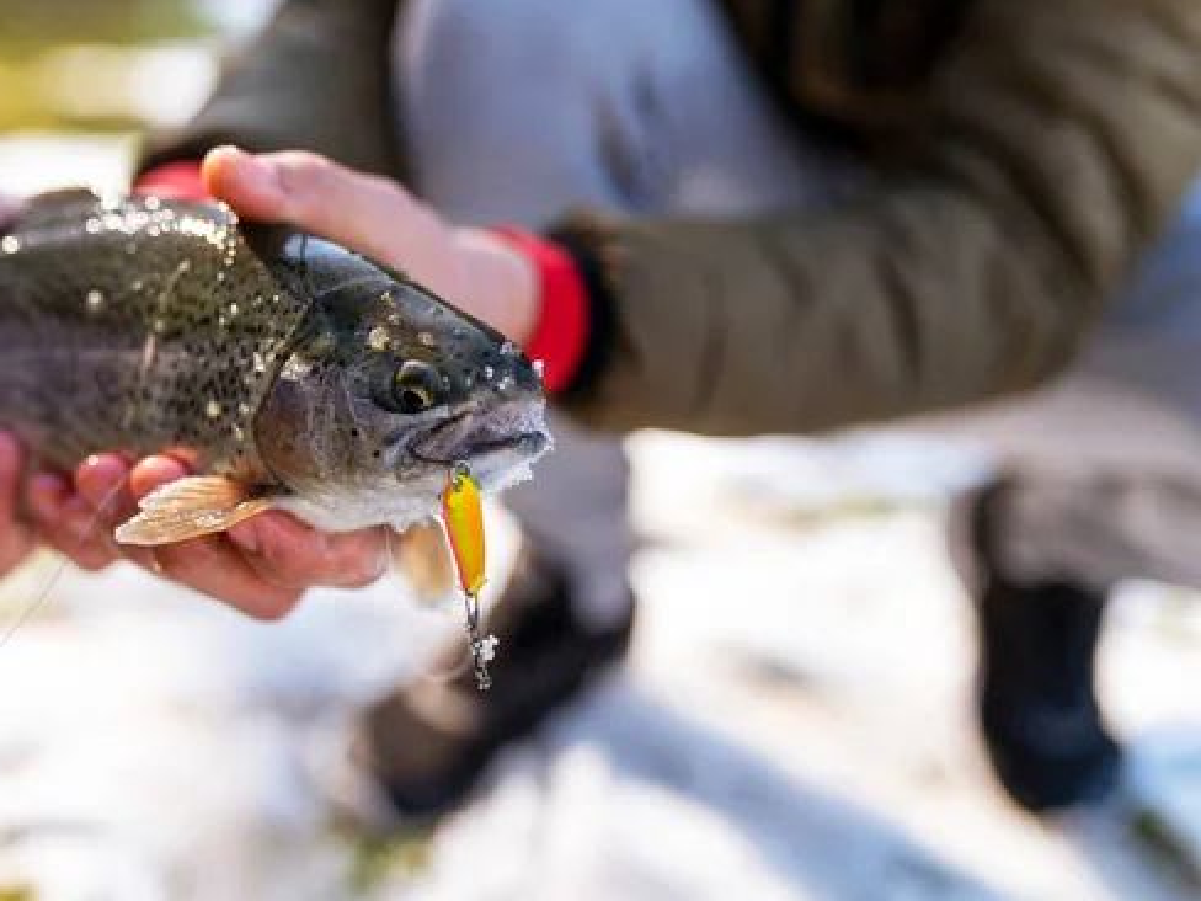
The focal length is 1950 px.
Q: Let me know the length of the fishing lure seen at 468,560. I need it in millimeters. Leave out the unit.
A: 66
